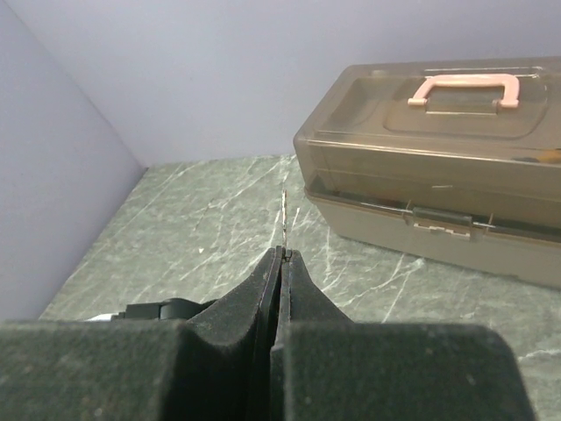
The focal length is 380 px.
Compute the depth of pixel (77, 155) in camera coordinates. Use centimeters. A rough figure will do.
Around 92 centimeters.
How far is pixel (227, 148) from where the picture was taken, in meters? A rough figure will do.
0.92 meters.
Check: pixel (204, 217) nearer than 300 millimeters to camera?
No.
